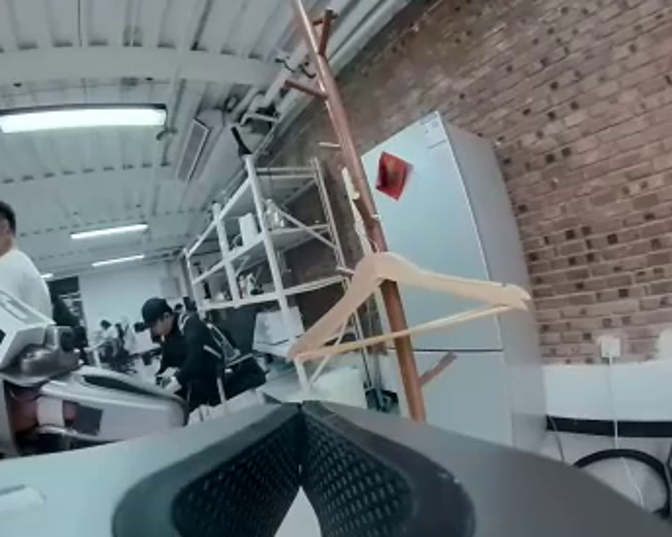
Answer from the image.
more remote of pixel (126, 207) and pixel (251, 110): pixel (126, 207)
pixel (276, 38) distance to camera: 185 cm
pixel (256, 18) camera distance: 161 cm
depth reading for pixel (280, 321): 213 cm
